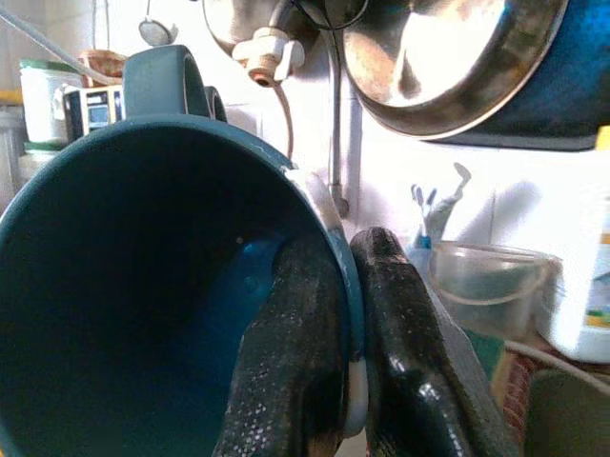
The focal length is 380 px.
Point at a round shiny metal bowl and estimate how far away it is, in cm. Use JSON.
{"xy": [435, 66], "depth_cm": 42.1}
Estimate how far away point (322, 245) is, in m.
0.08
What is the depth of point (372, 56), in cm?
47.6
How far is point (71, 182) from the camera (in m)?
0.08
